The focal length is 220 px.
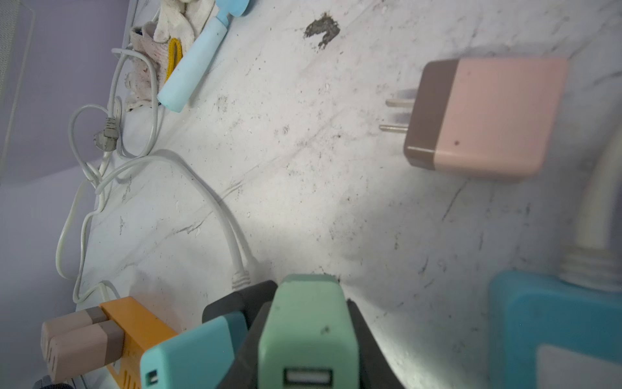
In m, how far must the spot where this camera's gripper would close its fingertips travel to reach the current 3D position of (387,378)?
0.04

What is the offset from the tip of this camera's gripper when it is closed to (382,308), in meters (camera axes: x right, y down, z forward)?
(0.041, 0.010, 0.023)

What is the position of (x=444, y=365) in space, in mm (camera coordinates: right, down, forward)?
(63, 76, 100)

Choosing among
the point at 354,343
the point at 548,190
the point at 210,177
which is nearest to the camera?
the point at 354,343

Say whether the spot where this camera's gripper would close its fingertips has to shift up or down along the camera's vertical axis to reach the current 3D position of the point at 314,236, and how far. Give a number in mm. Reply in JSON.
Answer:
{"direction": "up", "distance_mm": 20}

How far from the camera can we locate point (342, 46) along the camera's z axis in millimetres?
152

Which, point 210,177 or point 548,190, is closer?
point 548,190

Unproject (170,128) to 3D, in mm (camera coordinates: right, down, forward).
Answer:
(-180, -73, 288)

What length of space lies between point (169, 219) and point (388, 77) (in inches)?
10.50

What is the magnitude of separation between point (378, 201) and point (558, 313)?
0.07m

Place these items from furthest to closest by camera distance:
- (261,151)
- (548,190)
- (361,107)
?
(261,151) → (361,107) → (548,190)

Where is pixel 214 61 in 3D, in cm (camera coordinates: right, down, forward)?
(-10.2, -13.1, 24.3)

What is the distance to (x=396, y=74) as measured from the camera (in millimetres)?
128

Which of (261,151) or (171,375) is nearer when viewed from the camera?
(171,375)

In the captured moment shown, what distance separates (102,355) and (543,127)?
13.55 inches

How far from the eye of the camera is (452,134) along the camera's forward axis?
0.09 m

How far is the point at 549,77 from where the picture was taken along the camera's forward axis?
0.239 ft

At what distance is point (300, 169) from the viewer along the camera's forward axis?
0.521 feet

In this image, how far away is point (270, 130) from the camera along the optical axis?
0.596 feet

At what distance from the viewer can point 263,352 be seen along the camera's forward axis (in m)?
0.06

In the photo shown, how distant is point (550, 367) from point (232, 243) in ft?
0.59

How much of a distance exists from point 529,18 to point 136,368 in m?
0.35

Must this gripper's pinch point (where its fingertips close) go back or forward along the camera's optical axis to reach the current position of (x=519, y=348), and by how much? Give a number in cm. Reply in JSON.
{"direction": "back", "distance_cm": 2.8}

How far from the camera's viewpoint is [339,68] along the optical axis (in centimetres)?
15.1

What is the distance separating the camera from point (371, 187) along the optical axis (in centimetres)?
12.9

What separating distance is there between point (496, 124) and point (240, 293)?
149mm

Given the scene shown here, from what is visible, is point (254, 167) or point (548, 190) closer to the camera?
point (548, 190)
